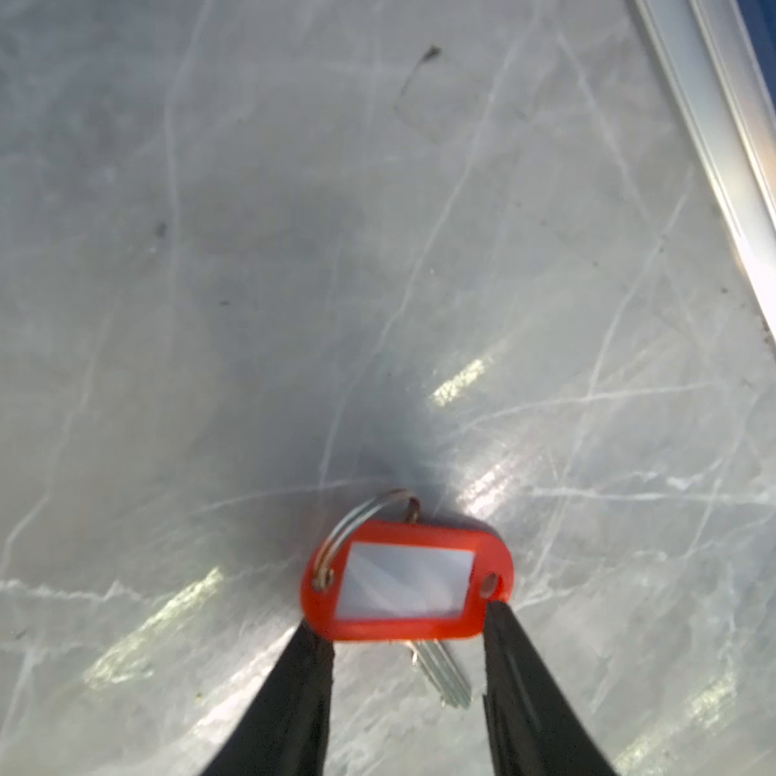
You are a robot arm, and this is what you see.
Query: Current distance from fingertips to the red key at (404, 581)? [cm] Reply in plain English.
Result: Right now, the red key at (404, 581) is 1.3 cm from the gripper tips.
